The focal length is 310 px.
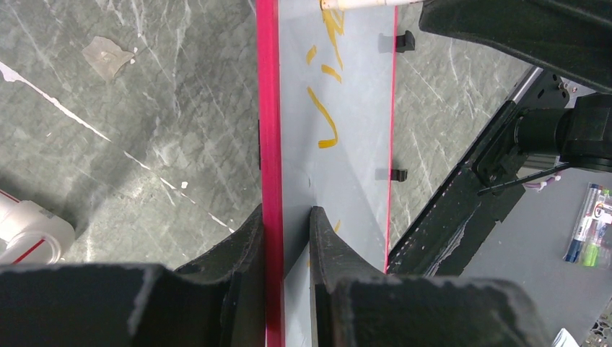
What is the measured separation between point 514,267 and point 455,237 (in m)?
0.149

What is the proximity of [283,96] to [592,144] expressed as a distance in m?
0.395

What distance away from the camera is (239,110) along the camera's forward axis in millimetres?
314

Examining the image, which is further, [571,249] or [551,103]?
[571,249]

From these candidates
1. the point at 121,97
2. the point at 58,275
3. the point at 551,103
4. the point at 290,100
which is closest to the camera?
the point at 58,275

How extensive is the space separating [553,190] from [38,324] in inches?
25.22

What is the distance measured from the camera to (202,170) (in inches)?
12.26

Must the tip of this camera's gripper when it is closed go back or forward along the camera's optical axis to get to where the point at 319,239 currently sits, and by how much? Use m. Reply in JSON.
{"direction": "back", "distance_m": 0.050}

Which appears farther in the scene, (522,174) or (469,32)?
(522,174)

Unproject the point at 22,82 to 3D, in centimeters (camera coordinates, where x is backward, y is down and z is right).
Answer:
(-25.3, -7.6, -23.2)

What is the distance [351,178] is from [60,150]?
0.830 ft

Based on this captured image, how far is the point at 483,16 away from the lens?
118 millimetres

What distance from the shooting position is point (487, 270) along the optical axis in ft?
1.560

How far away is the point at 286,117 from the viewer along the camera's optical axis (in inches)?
4.49

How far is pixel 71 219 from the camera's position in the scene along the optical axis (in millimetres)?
279

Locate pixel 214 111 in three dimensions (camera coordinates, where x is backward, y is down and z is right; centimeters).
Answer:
(-30.6, -6.3, -8.9)

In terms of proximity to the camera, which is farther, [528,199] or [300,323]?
[528,199]

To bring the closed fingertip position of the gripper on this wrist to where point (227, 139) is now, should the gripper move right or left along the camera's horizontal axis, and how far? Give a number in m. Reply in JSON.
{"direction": "left", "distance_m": 0.072}

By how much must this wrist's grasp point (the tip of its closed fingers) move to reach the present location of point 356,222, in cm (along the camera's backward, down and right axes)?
(-7.5, 1.6, 4.3)

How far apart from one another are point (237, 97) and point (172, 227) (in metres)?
0.145

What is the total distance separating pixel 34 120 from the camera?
25.9 centimetres

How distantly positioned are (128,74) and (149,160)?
78 mm

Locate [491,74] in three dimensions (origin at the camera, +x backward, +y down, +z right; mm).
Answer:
(-424, -138, 256)

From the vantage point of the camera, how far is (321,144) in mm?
151

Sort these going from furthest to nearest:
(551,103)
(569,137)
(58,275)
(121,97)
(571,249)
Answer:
(571,249) > (551,103) > (569,137) > (121,97) > (58,275)

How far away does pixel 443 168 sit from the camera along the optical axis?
419 mm

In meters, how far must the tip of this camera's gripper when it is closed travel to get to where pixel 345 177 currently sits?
0.057
